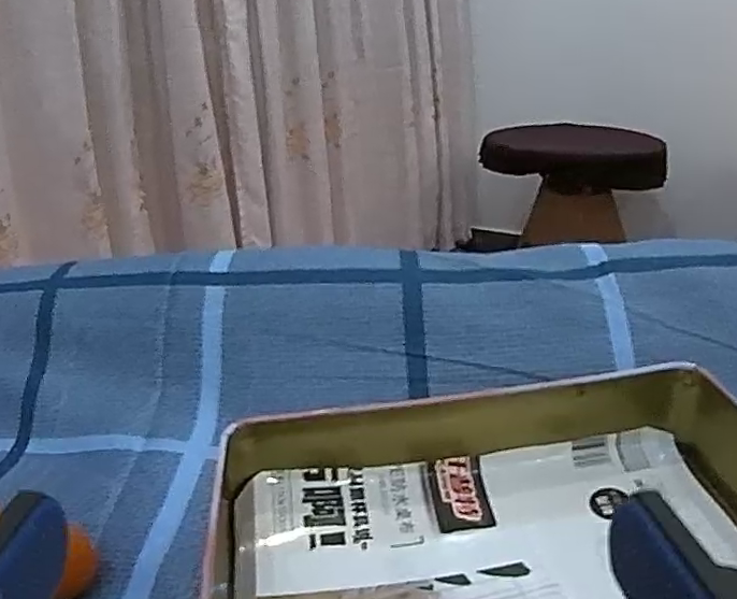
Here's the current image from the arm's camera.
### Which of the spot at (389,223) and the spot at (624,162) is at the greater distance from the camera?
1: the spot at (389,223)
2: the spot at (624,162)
1: the spot at (389,223)

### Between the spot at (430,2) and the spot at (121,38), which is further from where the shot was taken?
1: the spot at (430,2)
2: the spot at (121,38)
1: the spot at (430,2)

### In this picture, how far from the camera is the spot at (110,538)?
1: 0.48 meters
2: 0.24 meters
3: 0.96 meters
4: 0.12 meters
2: 0.24 meters

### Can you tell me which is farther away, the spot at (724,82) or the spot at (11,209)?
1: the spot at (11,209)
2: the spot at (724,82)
2: the spot at (724,82)

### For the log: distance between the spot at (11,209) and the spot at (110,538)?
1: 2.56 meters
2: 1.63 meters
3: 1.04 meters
3: 1.04 meters

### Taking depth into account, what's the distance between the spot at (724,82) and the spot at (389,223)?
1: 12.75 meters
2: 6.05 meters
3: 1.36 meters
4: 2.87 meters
3: 1.36 meters

